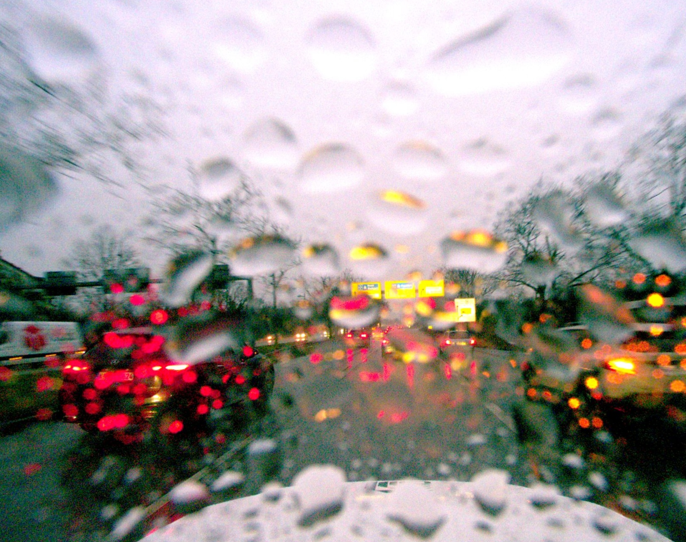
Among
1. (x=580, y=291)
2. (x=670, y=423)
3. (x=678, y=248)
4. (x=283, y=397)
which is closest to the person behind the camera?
(x=670, y=423)

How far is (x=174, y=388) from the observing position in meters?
5.25

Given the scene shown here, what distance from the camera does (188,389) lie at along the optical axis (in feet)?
18.6

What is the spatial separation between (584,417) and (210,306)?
2103 cm

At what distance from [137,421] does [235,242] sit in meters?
21.0

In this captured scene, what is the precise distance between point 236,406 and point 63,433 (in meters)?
2.96

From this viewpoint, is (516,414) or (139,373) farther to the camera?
(516,414)

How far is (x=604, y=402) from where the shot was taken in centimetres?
480

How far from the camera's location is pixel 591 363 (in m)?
5.29

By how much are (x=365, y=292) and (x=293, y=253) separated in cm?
1743

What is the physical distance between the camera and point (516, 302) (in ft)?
144

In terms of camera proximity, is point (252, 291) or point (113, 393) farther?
point (252, 291)

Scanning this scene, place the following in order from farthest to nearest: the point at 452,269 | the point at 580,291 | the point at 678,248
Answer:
the point at 452,269
the point at 580,291
the point at 678,248

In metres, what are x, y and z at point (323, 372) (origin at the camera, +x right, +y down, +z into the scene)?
(-2.15, 11.64, 46.33)

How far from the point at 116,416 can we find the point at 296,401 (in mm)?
4225

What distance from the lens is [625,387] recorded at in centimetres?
460

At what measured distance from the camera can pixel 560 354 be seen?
6512 mm

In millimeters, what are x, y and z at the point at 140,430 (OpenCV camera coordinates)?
(-2332, 1847, 4836)

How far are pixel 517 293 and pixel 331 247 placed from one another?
21932 millimetres

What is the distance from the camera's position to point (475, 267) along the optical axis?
4578 centimetres

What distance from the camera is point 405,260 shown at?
4718cm

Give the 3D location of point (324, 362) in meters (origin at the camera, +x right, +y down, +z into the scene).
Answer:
(-2.05, 10.62, 46.76)

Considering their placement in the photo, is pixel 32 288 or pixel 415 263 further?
pixel 415 263
